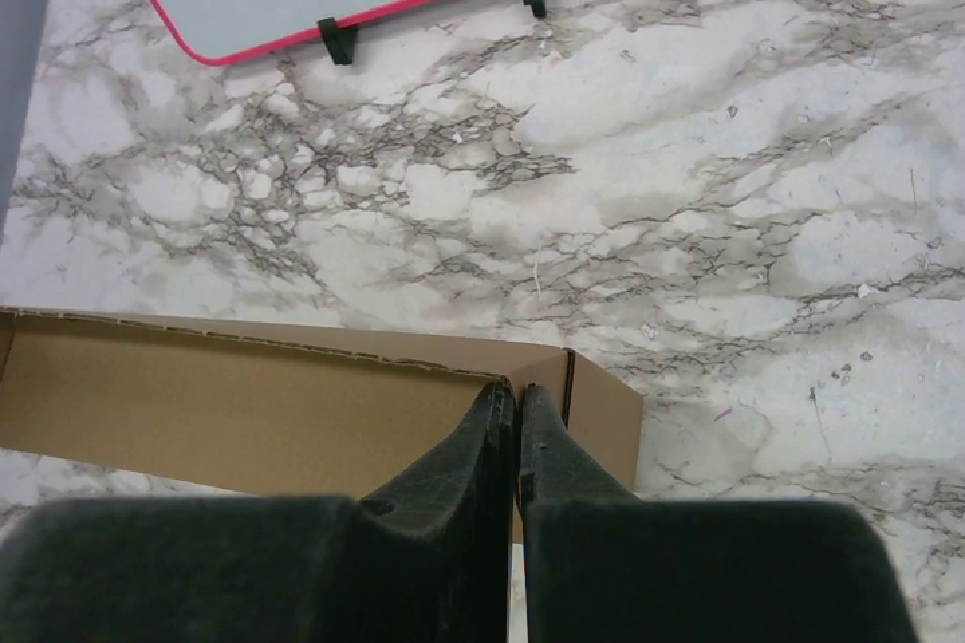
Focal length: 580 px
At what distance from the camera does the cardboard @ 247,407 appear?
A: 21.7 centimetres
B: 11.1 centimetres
A
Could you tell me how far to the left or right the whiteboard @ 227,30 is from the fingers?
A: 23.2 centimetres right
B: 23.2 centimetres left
B
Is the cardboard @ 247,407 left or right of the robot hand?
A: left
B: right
A
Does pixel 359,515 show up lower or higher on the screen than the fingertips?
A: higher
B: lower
B
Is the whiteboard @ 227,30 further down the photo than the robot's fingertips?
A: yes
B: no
B
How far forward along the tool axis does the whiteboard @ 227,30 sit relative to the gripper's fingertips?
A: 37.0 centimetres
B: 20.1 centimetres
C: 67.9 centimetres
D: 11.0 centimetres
A
